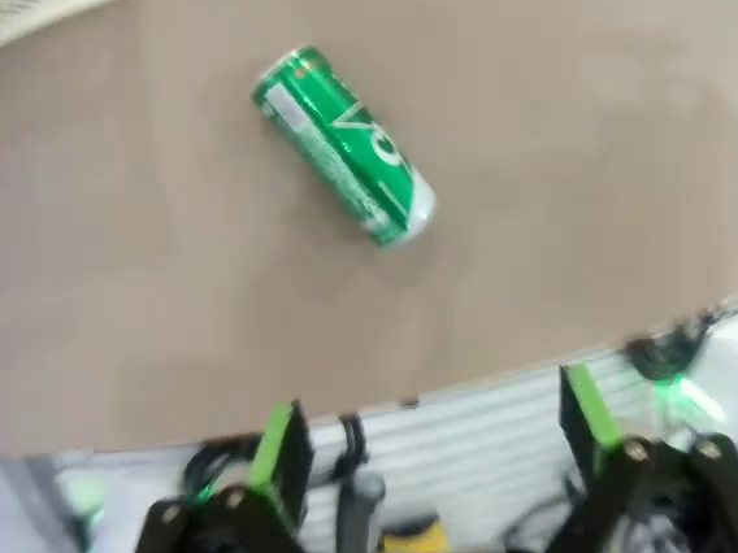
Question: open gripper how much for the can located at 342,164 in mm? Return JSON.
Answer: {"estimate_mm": 48}

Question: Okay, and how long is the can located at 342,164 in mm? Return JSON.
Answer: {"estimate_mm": 136}

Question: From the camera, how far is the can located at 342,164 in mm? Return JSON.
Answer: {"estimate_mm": 276}

